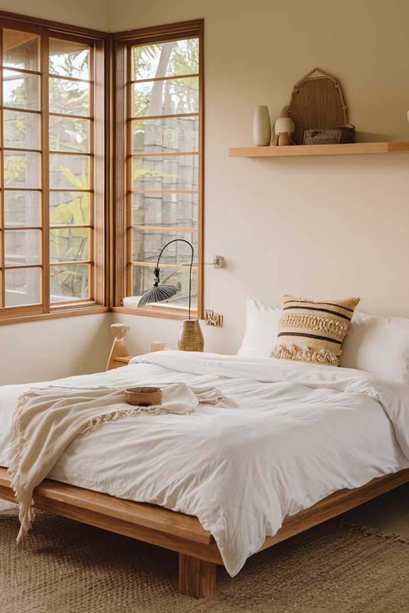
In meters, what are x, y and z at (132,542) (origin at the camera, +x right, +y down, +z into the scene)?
(-0.30, 0.99, 3.71)

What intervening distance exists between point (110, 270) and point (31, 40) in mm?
1600

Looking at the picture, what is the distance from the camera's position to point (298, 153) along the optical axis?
4980 mm

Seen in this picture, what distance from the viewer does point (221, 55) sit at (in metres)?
5.47

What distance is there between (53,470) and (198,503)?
0.75 metres

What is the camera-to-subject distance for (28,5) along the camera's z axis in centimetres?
544

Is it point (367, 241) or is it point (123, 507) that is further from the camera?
point (367, 241)

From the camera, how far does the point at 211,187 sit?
5606 mm

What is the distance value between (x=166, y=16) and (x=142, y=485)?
139 inches

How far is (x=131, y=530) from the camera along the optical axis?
3.26 meters

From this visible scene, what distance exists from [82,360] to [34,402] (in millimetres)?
2325

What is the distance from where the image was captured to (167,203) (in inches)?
234

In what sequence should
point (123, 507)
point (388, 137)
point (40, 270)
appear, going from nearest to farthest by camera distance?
point (123, 507)
point (388, 137)
point (40, 270)

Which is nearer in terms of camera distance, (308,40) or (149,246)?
(308,40)

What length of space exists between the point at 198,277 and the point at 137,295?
0.62m

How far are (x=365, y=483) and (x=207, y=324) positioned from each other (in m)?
2.18

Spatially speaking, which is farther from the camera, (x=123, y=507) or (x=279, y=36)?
(x=279, y=36)

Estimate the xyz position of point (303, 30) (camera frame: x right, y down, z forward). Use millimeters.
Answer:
(567, -1588, 5085)

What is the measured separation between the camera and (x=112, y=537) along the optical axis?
377 centimetres

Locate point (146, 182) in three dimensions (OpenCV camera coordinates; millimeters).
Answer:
(-397, -843, 6036)

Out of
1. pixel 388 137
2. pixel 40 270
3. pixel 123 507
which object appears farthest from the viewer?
pixel 40 270

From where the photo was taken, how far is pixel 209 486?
3069mm

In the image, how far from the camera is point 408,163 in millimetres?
4734
